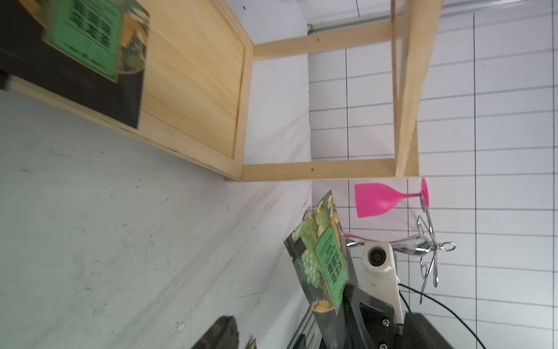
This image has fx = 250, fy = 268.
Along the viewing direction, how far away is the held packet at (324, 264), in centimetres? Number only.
15.2
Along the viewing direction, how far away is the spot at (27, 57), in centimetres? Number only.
14.4
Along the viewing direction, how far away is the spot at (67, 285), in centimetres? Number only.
17.7
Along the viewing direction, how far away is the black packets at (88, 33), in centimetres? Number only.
17.1
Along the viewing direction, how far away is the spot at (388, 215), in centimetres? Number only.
66.1
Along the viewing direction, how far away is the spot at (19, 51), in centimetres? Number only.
14.2
